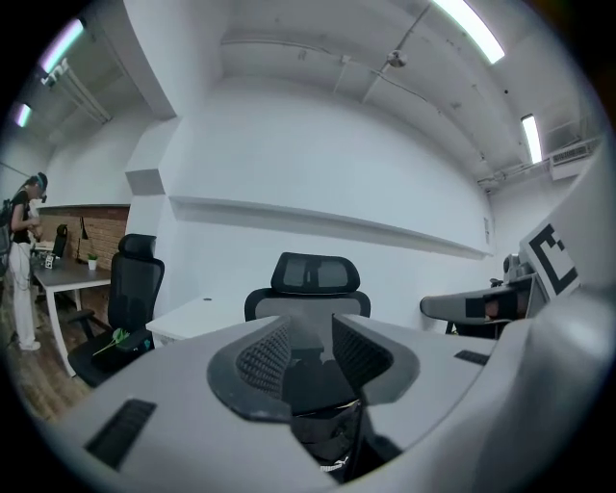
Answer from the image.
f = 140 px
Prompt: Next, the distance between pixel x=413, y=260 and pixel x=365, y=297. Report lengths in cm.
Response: 113.9 cm.

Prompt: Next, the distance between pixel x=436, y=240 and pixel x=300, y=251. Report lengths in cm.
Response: 155.8 cm.

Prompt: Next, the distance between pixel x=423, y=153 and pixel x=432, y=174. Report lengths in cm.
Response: 29.9 cm.

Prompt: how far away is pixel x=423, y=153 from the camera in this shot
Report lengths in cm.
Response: 135.7 cm.

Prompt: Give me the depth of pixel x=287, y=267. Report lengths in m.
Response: 0.520 m.

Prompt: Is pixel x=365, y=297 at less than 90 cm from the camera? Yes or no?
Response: Yes.

